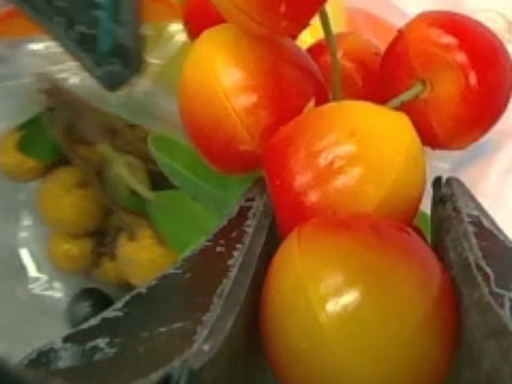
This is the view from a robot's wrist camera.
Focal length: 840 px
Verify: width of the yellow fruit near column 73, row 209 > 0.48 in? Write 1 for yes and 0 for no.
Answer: 1
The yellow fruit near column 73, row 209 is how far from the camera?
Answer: 12.4 in
